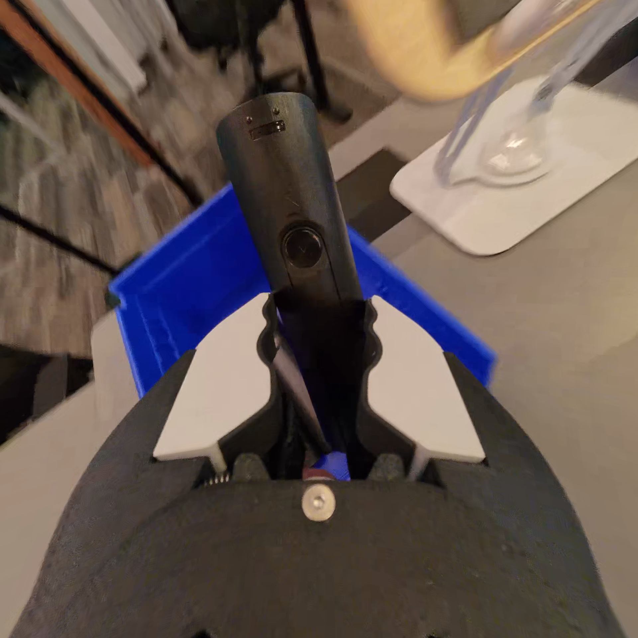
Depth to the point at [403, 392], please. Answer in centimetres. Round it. 8 centimetres
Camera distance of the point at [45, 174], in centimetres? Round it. 276 centimetres
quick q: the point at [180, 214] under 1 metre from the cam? nope
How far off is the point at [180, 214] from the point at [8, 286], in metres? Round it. 1.63 metres
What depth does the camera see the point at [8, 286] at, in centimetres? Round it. 211 centimetres
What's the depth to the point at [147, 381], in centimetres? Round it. 23 centimetres
